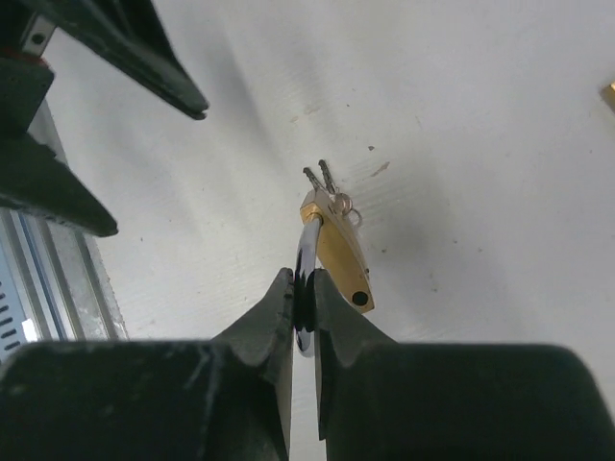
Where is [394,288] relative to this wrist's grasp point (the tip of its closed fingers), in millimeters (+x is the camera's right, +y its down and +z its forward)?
(61, 21, 111)

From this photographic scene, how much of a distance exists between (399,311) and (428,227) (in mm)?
62

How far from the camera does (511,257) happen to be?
0.246 m

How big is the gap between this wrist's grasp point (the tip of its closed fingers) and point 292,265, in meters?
0.125

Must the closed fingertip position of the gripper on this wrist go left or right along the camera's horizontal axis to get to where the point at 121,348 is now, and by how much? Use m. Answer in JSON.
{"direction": "left", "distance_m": 0.016}

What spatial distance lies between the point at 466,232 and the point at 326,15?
0.607ft

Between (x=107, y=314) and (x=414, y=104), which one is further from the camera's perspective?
(x=107, y=314)

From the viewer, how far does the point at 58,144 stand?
1.027ft

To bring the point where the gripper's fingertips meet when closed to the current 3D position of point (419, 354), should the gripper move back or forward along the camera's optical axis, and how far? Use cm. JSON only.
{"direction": "back", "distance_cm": 11.5}

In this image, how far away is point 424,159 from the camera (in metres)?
0.257

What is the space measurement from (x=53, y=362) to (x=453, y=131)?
10.41 inches

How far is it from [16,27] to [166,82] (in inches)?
3.51

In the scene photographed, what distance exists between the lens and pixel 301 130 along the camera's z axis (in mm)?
273

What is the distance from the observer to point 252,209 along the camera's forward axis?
28.0 cm

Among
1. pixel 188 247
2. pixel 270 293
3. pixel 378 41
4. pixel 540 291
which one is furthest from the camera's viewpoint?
pixel 188 247

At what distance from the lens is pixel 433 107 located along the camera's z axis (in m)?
0.256

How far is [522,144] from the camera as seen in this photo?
24.6cm

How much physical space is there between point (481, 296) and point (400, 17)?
0.201m

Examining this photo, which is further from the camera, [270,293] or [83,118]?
[83,118]

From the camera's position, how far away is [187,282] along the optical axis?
0.289 m

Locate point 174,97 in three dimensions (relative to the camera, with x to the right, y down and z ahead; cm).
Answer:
(-5.6, -5.7, 15.5)

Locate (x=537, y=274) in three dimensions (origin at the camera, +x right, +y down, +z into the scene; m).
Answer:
(0.150, 0.027, 0.243)

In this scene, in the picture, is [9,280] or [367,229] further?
[9,280]

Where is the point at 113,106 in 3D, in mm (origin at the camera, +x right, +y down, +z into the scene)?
(-159, -104, 303)

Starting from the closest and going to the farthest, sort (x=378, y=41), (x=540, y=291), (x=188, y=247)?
(x=540, y=291), (x=378, y=41), (x=188, y=247)

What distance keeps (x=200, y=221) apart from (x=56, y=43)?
0.202m

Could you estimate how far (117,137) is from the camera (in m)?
0.302
